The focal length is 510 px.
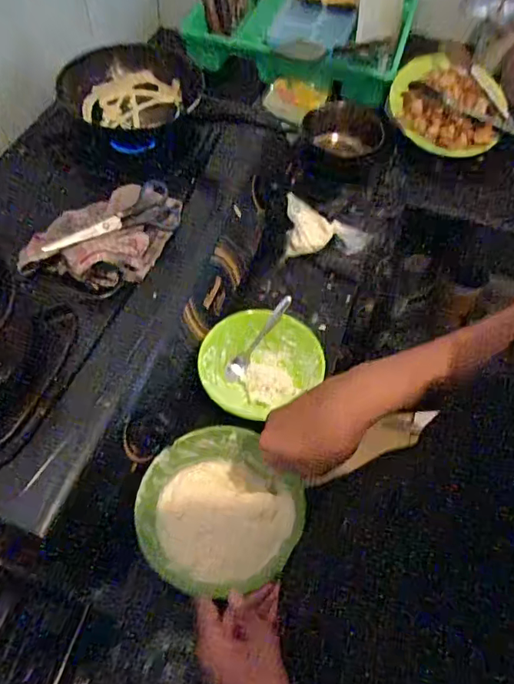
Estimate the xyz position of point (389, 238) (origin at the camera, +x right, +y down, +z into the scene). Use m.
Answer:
(0.213, -0.166, 0.825)

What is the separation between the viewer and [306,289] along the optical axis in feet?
2.58

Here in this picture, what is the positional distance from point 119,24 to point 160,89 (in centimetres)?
54.0

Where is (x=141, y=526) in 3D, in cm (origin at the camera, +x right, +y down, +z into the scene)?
(-11.8, 18.9, 51.2)

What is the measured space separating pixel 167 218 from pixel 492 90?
69.4 cm

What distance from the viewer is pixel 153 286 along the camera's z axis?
0.62m

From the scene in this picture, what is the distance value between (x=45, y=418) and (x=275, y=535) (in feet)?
0.88

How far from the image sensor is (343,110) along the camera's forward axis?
920mm

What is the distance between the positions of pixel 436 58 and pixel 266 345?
68.3 cm

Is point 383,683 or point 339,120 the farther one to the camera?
point 339,120

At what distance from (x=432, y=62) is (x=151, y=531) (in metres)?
0.96

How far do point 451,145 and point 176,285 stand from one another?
591 mm

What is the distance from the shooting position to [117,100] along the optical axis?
30.51 inches

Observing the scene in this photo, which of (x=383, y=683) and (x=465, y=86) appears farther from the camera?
(x=465, y=86)

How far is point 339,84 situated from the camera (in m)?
1.05

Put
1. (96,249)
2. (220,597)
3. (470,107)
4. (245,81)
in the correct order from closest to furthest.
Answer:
(220,597) < (96,249) < (470,107) < (245,81)

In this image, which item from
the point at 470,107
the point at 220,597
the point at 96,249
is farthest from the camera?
the point at 470,107

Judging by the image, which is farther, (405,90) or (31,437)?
(405,90)

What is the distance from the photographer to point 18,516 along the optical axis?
0.48 m

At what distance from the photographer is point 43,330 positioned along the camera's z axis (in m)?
0.56

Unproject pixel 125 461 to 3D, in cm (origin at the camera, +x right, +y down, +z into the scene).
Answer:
(-14.1, 12.9, 53.9)

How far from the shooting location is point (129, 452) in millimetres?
542

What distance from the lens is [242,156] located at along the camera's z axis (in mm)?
827
